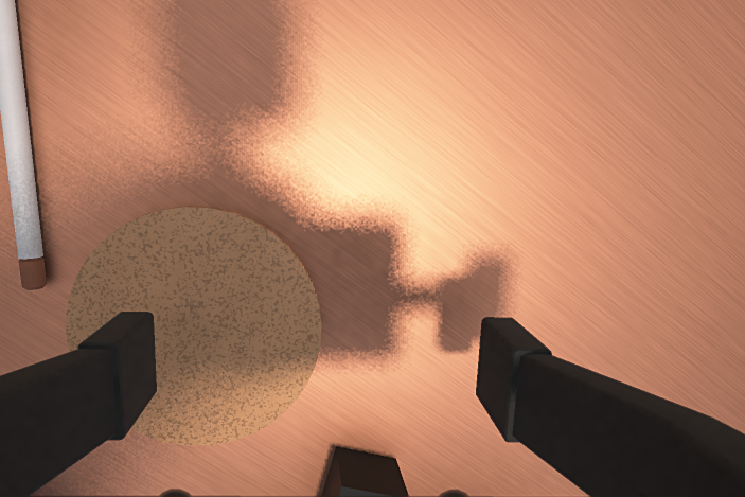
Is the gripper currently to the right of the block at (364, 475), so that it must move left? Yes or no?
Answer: no
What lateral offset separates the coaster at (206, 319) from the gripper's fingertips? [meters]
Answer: left 0.038
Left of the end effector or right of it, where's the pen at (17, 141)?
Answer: left
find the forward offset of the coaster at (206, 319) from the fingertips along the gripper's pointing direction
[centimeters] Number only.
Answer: 2.1
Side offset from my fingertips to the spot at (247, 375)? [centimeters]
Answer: left 2.5
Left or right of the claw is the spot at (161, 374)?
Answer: left
